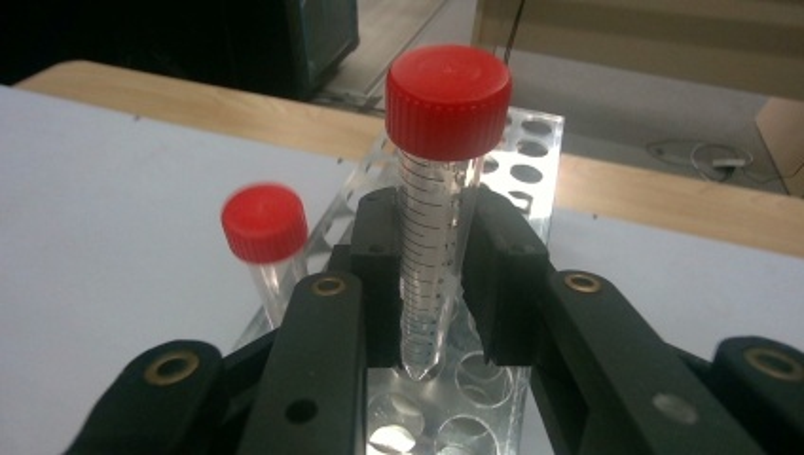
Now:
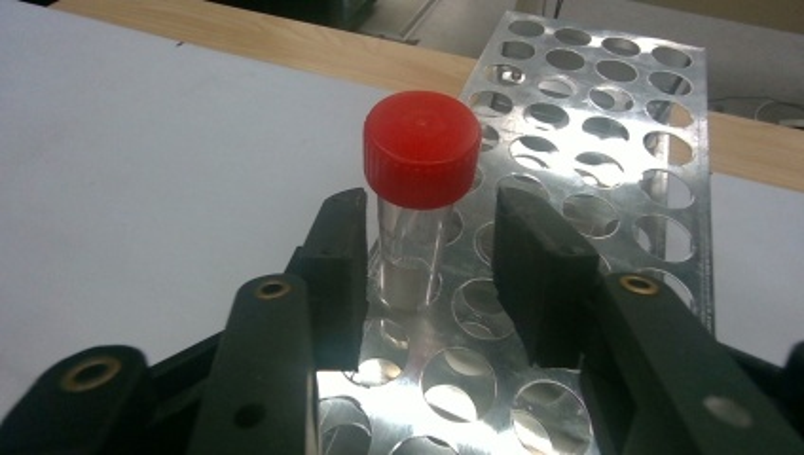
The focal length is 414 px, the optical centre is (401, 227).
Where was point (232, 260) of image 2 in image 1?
[172, 312]
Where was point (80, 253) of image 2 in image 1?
[29, 313]
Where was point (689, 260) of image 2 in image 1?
hidden
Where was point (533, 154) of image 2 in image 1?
hidden
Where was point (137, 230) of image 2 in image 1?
[85, 289]
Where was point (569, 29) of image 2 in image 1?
hidden
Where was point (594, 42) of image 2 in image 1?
hidden
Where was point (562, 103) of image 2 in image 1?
hidden
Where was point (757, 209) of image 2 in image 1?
[633, 246]
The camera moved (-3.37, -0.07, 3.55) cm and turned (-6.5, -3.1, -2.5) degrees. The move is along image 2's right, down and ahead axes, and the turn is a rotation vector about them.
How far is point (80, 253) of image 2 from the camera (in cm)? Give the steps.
In image 1: (29, 313)
Lens distortion: small
Without the rotation = (29, 313) rotated by (6.5, 3.1, 2.5) degrees = (70, 247)
Disparity in x = 70 - 80 = -10 px
Pixels from centre = 70 - 401 = -331 px
Depth = (focal length * move right - pixels from centre * move ahead) / disparity = (414 * (-3.37) - (-331) * 3.55) / (-10) = (-1395.18 - (-1175.05)) / (-10) = -220.13 / (-10) = 22.0 cm
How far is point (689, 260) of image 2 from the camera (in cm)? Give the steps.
In image 1: hidden, so can't triangulate
Depth by eye ≈ 12.9 cm
